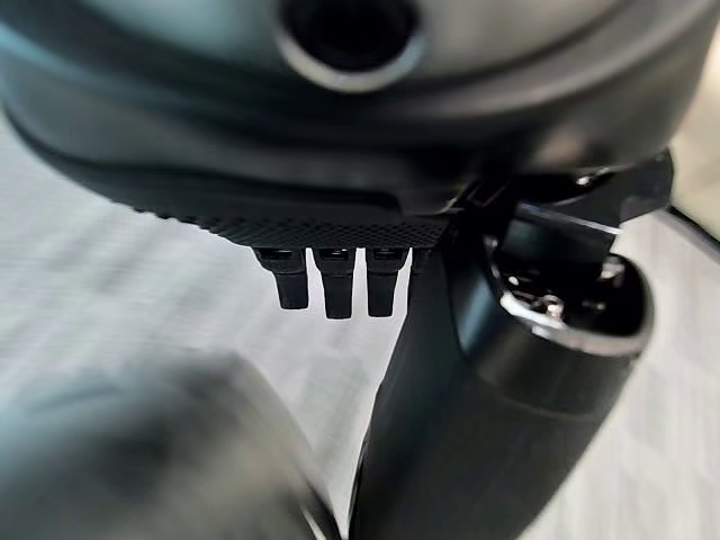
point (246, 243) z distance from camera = 90 mm.
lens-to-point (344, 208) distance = 69 mm.
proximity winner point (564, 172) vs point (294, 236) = Point (564, 172).
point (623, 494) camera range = 727 mm.
